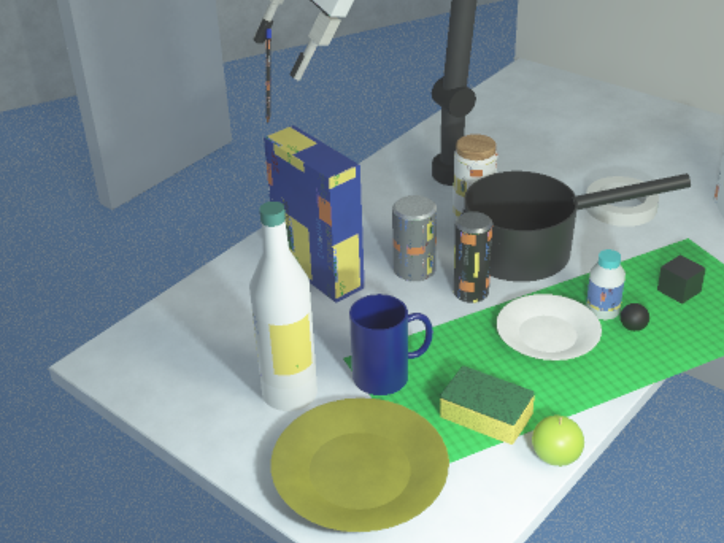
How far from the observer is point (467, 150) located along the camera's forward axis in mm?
1645

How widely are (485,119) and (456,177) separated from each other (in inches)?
13.88

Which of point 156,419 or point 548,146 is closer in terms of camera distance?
point 156,419

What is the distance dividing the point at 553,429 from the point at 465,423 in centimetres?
12.2

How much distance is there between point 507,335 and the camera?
1.47m

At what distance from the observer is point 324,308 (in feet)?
5.08

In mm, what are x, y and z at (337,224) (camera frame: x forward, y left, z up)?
(1479, 36, 67)

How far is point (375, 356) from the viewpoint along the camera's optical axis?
135.5cm

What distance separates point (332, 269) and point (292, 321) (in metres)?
0.25

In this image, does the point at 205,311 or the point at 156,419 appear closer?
the point at 156,419

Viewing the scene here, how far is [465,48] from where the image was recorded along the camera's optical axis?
5.490 ft

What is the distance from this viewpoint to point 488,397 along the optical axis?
133.2cm

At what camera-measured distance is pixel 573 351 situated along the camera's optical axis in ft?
4.72

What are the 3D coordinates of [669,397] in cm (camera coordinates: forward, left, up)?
(228.6, -66.1, -27.2)

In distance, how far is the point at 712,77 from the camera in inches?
76.82

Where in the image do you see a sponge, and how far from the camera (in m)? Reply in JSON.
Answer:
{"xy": [486, 404], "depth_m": 1.322}

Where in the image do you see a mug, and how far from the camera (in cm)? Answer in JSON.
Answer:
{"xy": [386, 346], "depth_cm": 134.6}

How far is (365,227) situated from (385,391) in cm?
40.1

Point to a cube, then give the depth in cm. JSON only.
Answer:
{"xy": [681, 278], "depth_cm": 151.4}

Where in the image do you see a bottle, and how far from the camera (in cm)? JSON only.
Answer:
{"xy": [605, 284], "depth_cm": 147.4}
